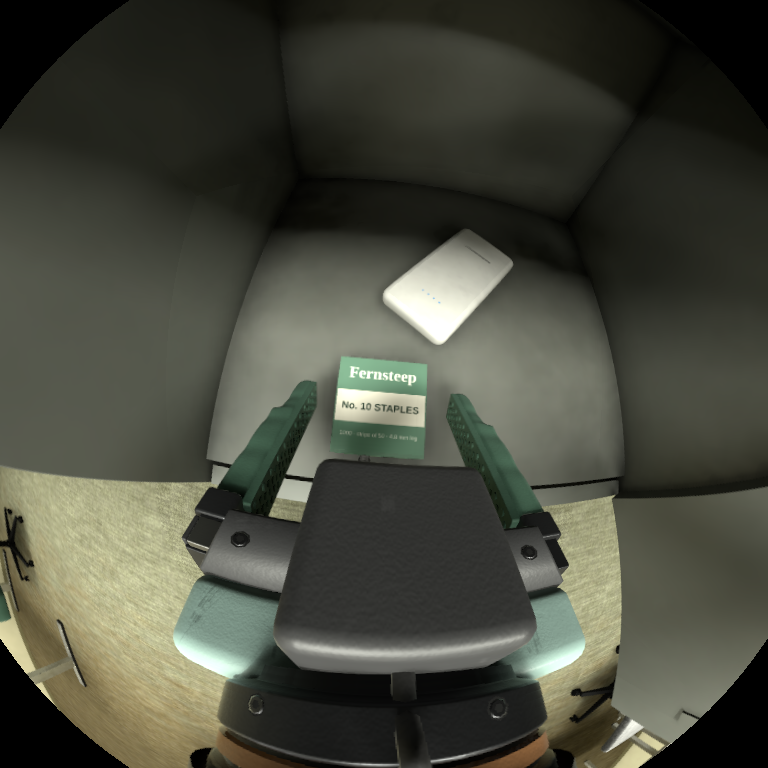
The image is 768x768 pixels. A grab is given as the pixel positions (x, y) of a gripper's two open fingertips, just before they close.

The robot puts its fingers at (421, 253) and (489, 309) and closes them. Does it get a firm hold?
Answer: Yes

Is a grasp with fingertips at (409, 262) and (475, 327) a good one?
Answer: Yes

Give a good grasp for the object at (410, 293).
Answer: [[418, 256], [490, 311]]

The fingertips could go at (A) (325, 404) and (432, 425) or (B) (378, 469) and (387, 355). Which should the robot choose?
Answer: A

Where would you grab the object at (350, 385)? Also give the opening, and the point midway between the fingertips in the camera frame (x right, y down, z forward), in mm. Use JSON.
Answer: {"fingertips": [[322, 403], [437, 414]], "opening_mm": 88, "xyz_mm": [-3, 19, 207]}

